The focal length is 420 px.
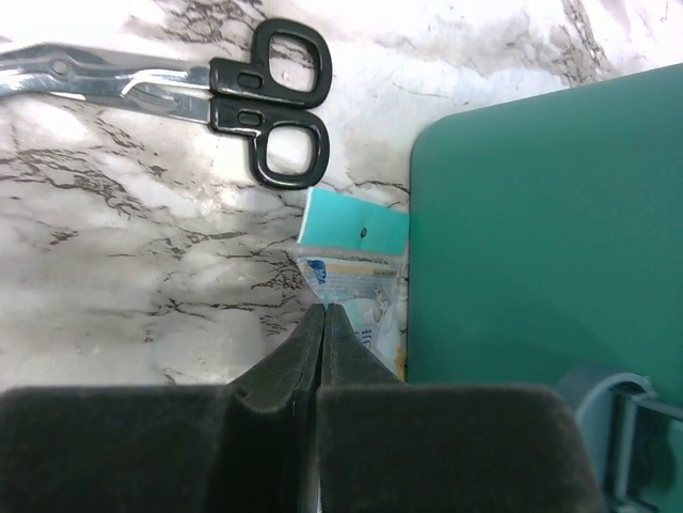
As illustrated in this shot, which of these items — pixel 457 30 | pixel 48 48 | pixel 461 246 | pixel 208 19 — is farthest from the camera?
pixel 457 30

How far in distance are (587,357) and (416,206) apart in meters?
0.10

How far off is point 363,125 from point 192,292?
0.10 meters

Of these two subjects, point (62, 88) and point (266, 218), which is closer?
point (62, 88)

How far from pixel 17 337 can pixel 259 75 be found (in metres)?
0.12

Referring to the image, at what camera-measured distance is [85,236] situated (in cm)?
13.4

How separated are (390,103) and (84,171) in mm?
125

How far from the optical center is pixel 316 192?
16.9 cm

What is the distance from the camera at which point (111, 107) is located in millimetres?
133

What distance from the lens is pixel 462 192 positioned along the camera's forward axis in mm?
168

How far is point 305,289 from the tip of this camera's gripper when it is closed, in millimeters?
33

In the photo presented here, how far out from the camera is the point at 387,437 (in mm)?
31

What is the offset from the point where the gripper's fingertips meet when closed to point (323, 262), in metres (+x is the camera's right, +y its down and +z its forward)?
(-0.003, -0.018, 0.028)

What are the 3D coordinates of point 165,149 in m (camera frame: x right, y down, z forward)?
(-0.061, -0.038, 0.143)

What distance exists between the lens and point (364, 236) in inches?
7.31

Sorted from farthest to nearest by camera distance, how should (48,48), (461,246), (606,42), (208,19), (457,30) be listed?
(606,42), (457,30), (461,246), (208,19), (48,48)

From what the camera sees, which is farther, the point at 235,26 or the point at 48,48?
the point at 235,26

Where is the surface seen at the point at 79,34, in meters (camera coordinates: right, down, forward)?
(-0.081, -0.068, 0.126)

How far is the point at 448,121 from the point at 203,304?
12.8 centimetres

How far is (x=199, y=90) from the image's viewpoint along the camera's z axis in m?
0.14

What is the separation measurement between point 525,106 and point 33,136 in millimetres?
161

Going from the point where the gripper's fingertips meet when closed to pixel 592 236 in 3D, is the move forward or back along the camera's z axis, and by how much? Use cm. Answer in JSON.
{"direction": "back", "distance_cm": 2.7}

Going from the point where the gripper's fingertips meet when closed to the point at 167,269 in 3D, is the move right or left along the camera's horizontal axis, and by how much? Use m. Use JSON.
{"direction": "left", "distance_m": 0.057}

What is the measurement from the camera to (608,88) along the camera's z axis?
0.12 meters

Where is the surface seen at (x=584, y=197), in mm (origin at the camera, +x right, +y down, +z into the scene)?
(72, -18, 125)

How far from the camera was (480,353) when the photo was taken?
0.533 feet
